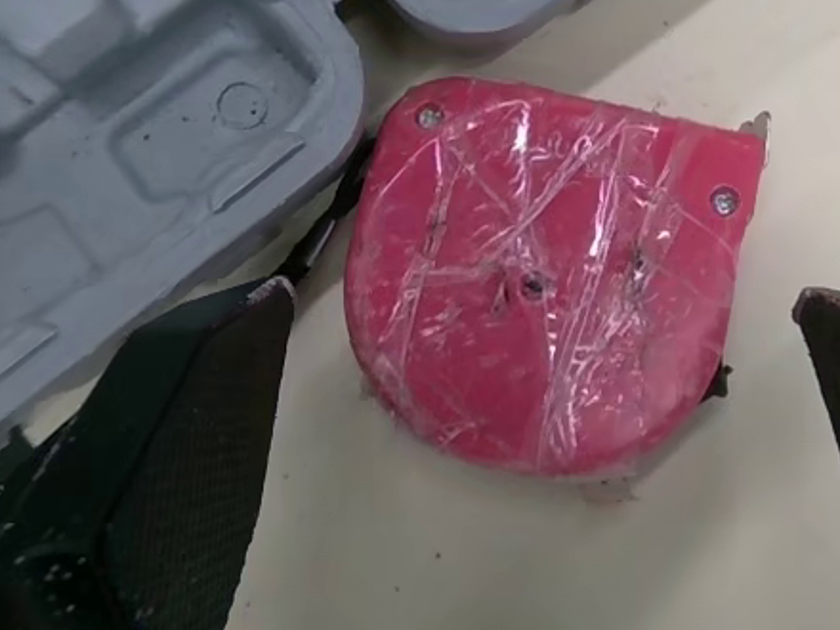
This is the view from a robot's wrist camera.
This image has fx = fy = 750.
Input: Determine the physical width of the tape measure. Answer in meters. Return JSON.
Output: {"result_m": 0.057}
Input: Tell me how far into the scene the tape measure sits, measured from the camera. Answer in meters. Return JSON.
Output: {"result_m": 0.107}
